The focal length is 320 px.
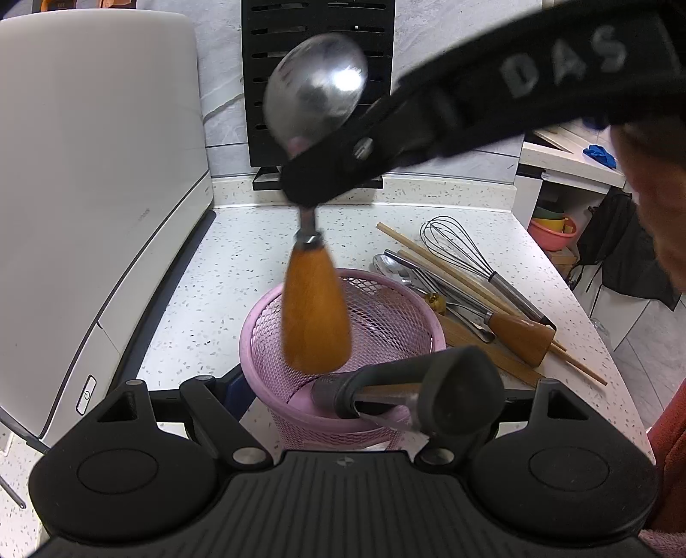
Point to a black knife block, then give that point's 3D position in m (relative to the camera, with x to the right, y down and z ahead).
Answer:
[317, 16], at (-0.026, -0.274, 0.239)

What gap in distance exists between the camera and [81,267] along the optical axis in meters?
0.155

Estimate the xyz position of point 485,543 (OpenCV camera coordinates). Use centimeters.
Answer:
(2.2, 4.1, 3.4)

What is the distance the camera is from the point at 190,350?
23.7 centimetres

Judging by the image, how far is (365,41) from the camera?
0.259m

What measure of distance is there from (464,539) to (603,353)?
30.9 centimetres

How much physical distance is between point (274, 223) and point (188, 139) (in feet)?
0.494

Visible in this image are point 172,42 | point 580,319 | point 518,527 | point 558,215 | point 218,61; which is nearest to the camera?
point 518,527

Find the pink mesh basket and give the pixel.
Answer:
(398, 317)

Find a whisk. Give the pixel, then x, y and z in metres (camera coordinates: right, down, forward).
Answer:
(467,257), at (0.139, -0.033, 0.341)

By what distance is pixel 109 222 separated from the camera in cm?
18.4

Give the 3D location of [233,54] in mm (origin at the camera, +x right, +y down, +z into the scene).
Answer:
(-132, -279, 293)

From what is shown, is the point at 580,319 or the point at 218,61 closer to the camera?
the point at 580,319

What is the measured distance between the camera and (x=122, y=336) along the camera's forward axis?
205 millimetres

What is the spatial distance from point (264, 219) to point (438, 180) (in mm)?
240

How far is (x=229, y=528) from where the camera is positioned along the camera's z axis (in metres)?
0.039

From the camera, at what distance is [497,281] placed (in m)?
0.287

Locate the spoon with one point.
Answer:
[315, 313]

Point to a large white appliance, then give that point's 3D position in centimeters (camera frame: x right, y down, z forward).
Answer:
[86, 180], at (-16.8, -6.9, 15.0)

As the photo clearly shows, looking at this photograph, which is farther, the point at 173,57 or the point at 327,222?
the point at 327,222

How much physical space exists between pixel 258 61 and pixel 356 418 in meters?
0.338

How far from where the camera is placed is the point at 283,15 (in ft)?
0.770
